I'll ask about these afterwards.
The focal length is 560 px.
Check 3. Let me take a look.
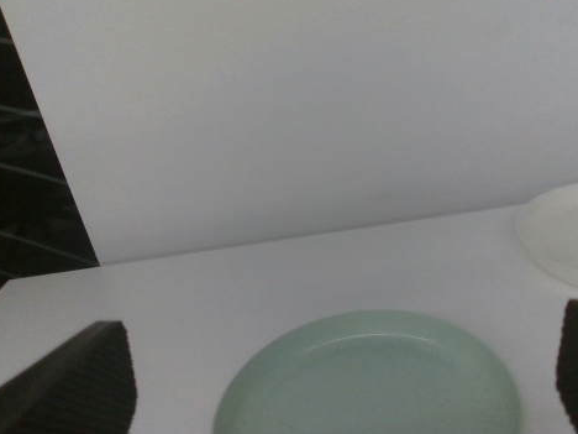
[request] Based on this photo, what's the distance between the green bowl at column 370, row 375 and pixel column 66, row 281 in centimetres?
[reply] 36.6 cm.
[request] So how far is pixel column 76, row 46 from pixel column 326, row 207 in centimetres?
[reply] 30.2 cm.
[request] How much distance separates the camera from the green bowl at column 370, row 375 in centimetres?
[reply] 39.1 cm.
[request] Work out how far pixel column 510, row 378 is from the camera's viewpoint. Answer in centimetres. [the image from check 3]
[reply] 35.5 cm.
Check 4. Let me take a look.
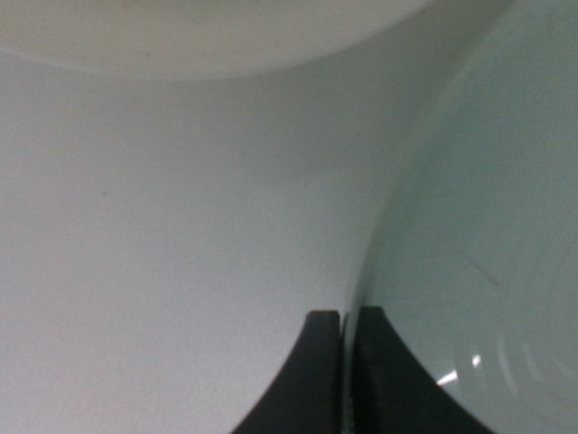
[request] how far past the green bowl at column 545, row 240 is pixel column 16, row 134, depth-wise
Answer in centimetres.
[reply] 2.2 cm.
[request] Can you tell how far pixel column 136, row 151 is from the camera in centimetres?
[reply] 15.2 cm.
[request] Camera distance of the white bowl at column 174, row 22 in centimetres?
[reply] 13.6 cm.
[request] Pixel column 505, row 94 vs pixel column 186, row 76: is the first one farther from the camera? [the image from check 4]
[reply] Nope.
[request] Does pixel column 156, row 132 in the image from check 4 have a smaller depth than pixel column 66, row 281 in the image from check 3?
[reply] Yep.
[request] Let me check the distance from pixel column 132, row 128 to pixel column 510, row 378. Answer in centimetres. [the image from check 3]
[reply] 43.8 cm.
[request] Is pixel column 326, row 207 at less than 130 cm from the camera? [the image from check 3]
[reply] Yep.
